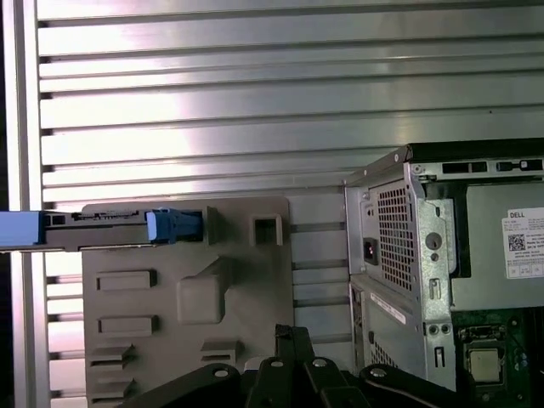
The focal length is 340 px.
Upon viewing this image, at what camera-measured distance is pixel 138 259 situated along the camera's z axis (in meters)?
0.35

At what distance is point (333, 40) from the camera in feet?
1.21

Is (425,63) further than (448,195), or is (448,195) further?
(425,63)

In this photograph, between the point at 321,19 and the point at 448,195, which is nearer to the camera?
the point at 448,195

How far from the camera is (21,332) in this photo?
0.35 metres

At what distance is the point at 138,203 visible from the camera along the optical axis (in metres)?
0.36

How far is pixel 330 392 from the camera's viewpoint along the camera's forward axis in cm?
8.8

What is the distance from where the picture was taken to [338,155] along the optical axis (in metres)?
0.36

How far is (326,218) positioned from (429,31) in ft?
0.79

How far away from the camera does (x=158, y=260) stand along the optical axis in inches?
13.81

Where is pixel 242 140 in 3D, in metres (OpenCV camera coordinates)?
(-0.032, -0.073, 0.364)

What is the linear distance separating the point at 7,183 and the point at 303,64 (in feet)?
1.14

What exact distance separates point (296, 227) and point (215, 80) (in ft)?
0.60

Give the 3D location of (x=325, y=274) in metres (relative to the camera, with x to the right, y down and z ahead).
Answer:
(0.056, 0.071, 0.359)

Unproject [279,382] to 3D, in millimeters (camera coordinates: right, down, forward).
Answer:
(2, 49, 95)

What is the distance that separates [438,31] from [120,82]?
35.7cm

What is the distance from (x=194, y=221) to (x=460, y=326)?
28.5 centimetres

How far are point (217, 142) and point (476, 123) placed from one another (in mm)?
287

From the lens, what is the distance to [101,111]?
0.36 metres

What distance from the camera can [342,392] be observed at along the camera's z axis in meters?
0.09

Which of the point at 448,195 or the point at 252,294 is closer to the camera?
the point at 448,195
